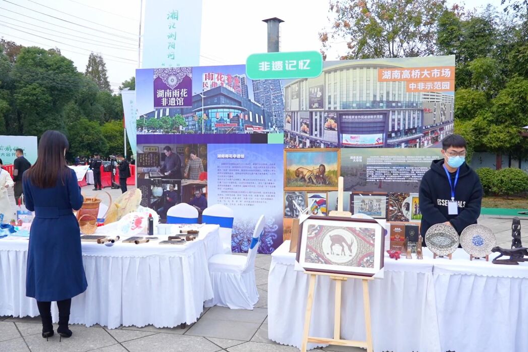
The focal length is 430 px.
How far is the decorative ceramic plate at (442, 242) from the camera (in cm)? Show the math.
Endpoints: (424, 240), (459, 240)
Real span ~ 24.0 cm
Span in pixels = 459 - 424 = 35 px
Distance = focal length * real span / span in pixels = 430 * 24.0 / 35 = 294.9 cm
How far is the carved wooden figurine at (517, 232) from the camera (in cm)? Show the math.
Endpoints: (514, 217), (516, 248)
Real span ~ 22.1 cm
Span in pixels = sqrt((516 - 514)**2 + (248 - 217)**2) = 31 px
Distance = focal length * real span / span in pixels = 430 * 22.1 / 31 = 306.5 cm
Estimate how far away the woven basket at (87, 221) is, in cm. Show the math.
Endpoints: (87, 209), (87, 234)
Real span ~ 22.8 cm
Span in pixels = 234 - 209 = 25 px
Distance = focal length * real span / span in pixels = 430 * 22.8 / 25 = 392.2 cm
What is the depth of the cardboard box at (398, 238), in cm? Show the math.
Endpoints: (397, 222), (397, 250)
Real span ~ 19.9 cm
Span in pixels = 250 - 222 = 28 px
Distance = focal length * real span / span in pixels = 430 * 19.9 / 28 = 305.6 cm
